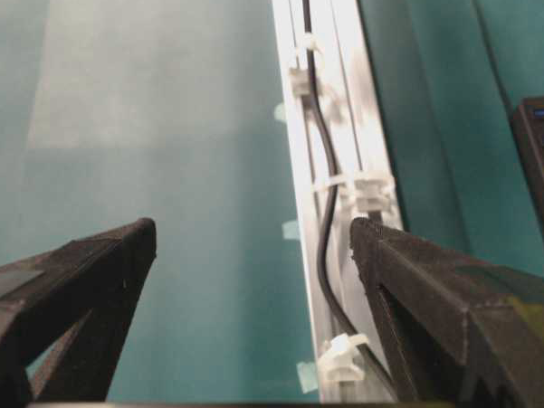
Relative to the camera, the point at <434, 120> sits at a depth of 40.0 centimeters.
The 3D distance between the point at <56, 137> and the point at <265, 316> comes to 19.8 centimeters.
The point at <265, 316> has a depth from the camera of 34.7 centimeters.
